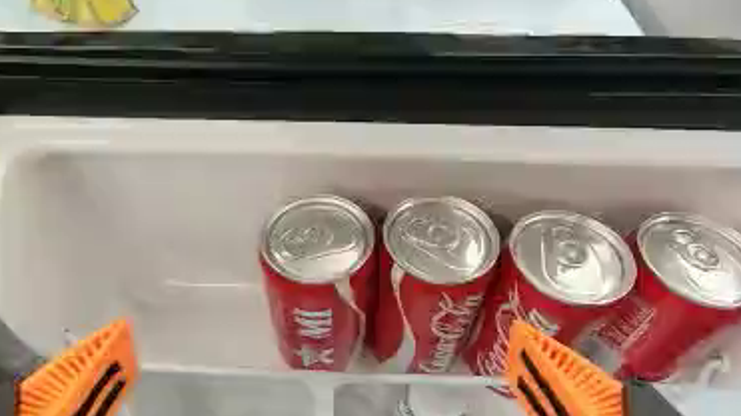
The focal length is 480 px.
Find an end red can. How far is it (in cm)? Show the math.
Location: (316, 257)
Edges: (266, 284), (374, 284)
Apparent span = 374 − 266 = 108 px
Actual span ≈ 5.0 cm
Distance from the camera = focal length × actual span ÷ apparent span = 480 × 5.0 ÷ 108 = 22.2 cm
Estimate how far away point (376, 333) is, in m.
0.257
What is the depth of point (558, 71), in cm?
19.0
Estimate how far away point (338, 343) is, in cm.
24.9
